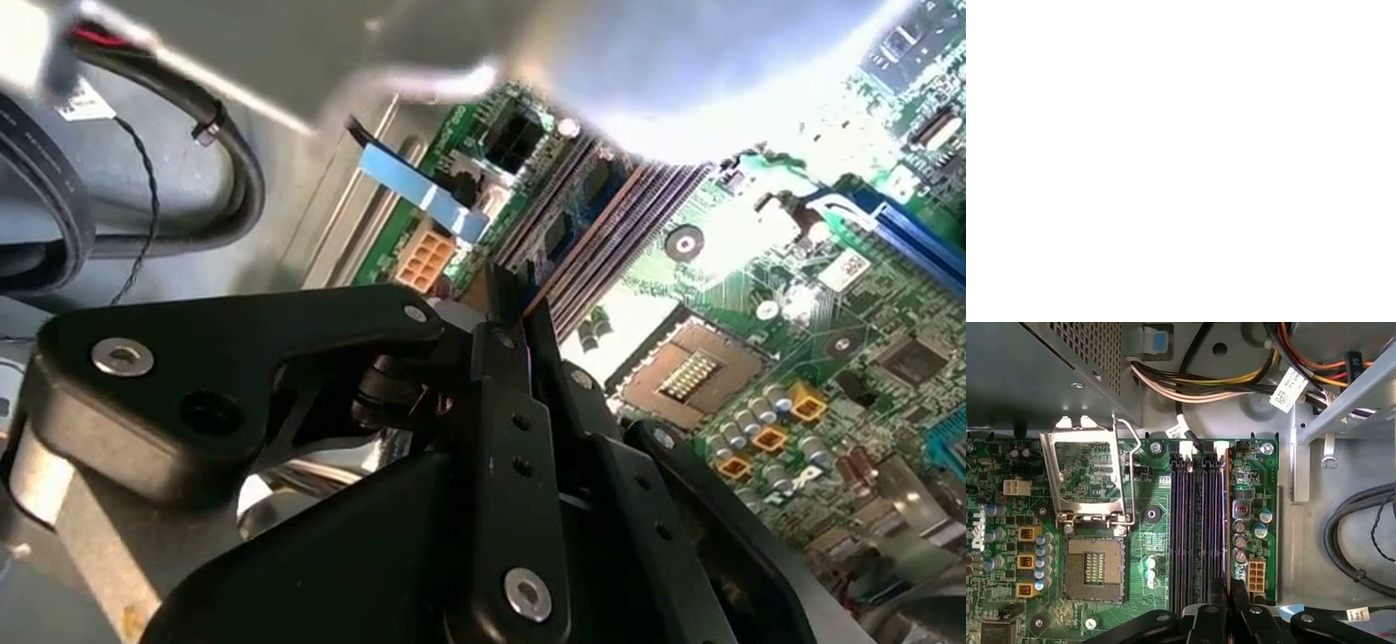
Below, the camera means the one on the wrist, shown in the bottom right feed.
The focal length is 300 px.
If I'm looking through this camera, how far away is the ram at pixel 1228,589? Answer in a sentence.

Measured from the camera, the ram at pixel 1228,589 is 15.1 centimetres away.

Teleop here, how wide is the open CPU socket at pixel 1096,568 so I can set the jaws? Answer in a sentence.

A gripper closing on the open CPU socket at pixel 1096,568 needs an opening of about 3.9 centimetres.

